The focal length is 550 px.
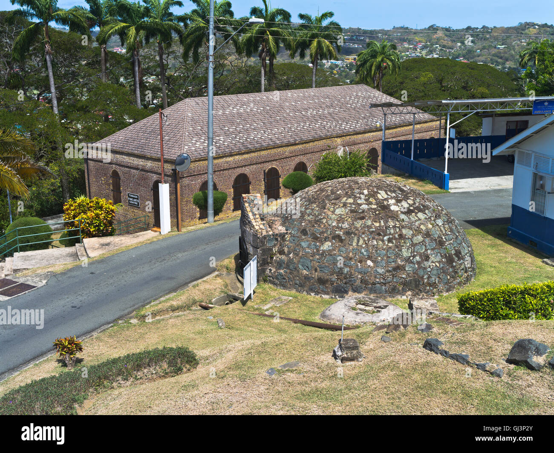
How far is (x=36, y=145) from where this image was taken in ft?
131

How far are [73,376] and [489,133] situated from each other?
48.2m

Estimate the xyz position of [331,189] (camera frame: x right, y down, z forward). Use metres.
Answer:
(2.15, -1.47, 21.59)

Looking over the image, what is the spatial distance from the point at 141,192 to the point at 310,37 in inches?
1405

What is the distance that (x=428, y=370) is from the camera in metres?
11.0

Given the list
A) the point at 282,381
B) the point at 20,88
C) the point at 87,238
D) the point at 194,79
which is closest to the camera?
the point at 282,381

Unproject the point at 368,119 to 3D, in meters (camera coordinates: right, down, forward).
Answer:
(7.97, -9.29, 47.56)

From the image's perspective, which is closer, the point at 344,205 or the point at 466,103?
the point at 344,205

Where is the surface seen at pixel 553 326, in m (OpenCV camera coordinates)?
(6.51, 2.35, 12.82)

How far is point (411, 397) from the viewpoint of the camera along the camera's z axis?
32.7 feet

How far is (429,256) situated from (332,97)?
106ft

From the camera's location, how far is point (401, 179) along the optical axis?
41.5 m

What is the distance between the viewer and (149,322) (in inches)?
696

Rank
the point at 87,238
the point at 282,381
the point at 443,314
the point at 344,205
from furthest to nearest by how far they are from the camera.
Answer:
the point at 87,238 > the point at 344,205 > the point at 443,314 > the point at 282,381

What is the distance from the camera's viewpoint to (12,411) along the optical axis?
35.7 feet

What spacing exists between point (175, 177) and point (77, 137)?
52.5 ft

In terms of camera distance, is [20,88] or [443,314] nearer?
[443,314]

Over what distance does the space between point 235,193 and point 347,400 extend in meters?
27.0

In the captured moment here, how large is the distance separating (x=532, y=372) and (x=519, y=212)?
1730cm

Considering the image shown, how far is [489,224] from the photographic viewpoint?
29.1 metres

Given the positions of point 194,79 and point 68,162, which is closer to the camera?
point 68,162

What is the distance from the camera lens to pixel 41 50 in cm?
6019

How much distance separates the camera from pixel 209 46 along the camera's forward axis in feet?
95.8
